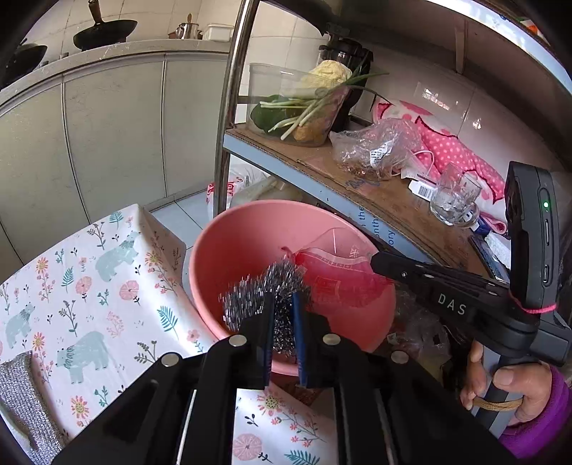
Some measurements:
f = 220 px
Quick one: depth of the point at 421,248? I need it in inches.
10.7
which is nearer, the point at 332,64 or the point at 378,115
point at 332,64
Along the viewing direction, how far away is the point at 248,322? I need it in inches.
3.7
